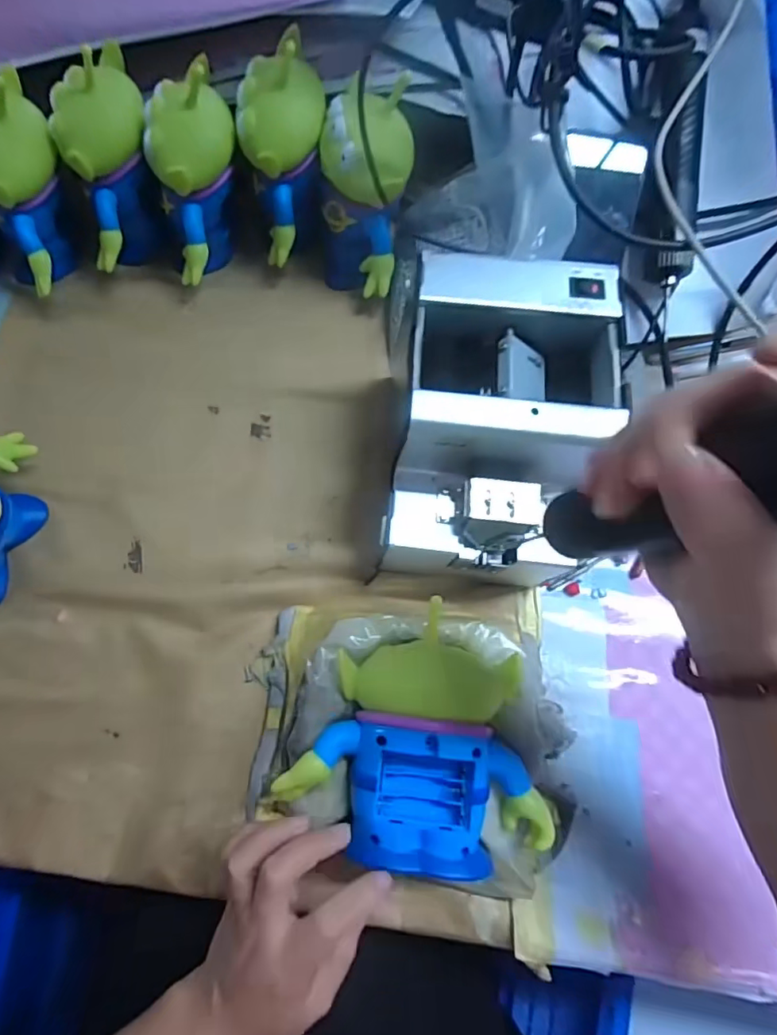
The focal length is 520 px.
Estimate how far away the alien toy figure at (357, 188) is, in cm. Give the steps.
Opposite edges: (367, 91), (367, 299)
Physical span ≈ 17.9 cm
Apparent span = 299 - 91 = 208 px
Depth = focal length * physical span / apparent span = 520 * 17.9 / 208 = 44.8 cm
